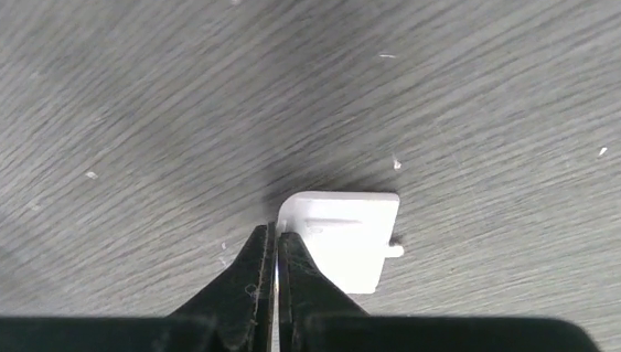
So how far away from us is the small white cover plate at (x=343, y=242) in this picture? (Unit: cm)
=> The estimated depth of the small white cover plate at (x=343, y=242) from the camera is 14.8 centimetres.
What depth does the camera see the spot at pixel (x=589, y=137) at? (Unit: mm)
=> Measured from the camera, the spot at pixel (x=589, y=137) is 118 millimetres away.
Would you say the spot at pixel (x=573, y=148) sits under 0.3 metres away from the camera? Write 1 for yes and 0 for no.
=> 1
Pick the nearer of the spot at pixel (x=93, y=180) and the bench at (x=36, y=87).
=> Of the spot at pixel (x=93, y=180) and the bench at (x=36, y=87), nearest the camera position is the bench at (x=36, y=87).
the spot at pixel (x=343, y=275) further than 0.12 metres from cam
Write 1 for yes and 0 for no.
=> 1
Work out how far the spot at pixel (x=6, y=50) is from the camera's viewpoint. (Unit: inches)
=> The spot at pixel (x=6, y=50) has a depth from the camera of 4.7 inches.
